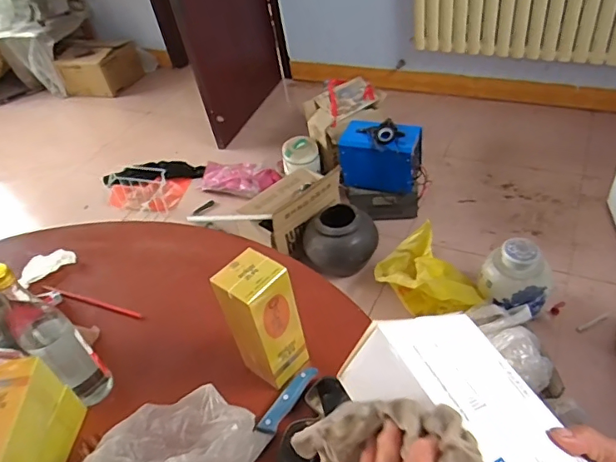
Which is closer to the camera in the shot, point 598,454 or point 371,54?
point 598,454

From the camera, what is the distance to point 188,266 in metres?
0.979

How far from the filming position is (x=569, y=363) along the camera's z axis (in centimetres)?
142.7

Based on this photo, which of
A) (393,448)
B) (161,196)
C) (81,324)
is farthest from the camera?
(161,196)

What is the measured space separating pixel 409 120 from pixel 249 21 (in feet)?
3.242

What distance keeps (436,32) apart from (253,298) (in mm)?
2200

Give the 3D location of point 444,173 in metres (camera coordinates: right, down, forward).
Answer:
(0.629, -0.264, 2.264)

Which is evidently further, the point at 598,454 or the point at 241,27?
the point at 241,27

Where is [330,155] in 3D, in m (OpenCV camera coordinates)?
(0.101, -0.323, 2.145)

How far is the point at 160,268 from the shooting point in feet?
3.209

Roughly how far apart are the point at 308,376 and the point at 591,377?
1.108 meters

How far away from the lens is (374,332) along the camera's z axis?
36.8 centimetres

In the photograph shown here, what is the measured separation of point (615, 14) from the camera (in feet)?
6.959

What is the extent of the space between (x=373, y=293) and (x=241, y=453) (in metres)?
1.275

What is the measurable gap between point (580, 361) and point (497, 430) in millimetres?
1328

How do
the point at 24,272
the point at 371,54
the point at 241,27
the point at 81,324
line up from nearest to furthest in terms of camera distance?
the point at 81,324 → the point at 24,272 → the point at 241,27 → the point at 371,54

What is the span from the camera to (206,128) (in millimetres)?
2817

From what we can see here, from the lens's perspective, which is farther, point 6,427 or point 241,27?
point 241,27

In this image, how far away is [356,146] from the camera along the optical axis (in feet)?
5.994

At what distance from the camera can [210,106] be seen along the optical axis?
2417mm

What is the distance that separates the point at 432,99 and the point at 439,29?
0.389 m

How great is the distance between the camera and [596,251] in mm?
1730

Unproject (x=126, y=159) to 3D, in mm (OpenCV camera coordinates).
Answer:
(-953, -376, 2731)
